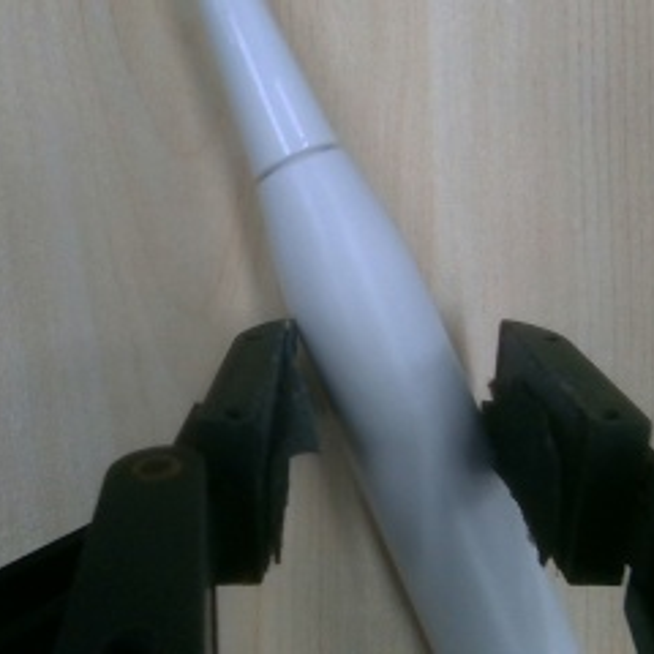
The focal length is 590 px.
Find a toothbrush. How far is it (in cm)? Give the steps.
Position in the image: (358, 301)
Edge pixels: (313, 356), (434, 306)
Apparent span = √((434 − 313)² + (356 − 306)²) = 131 px
Actual span ≈ 2.0 cm
Depth = focal length × actual span ÷ apparent span = 590 × 2.0 ÷ 131 = 9.0 cm
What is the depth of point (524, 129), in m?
0.115
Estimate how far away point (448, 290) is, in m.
0.117
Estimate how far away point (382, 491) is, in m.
0.092
